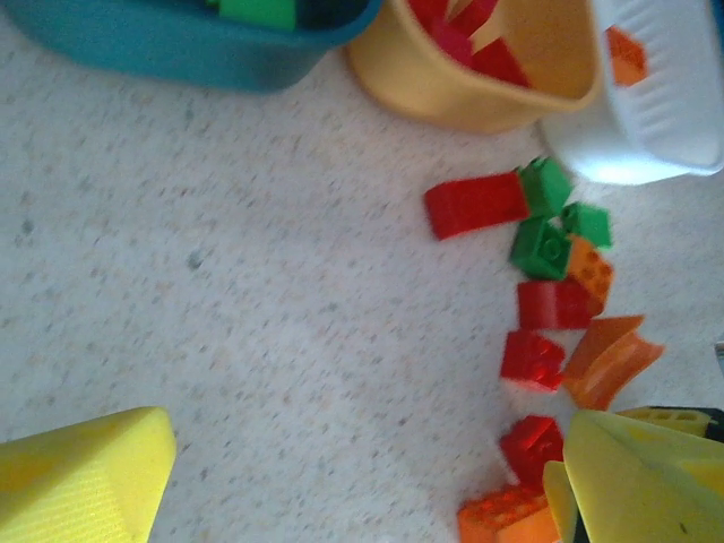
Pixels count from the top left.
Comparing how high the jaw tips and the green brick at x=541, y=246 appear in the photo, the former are lower.
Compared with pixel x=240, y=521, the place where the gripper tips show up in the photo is higher.
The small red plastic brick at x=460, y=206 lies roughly 0.187 metres from the fingertips.
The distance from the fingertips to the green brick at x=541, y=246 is 0.235 metres.
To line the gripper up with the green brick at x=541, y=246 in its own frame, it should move 0.114 metres right and 0.045 metres down.
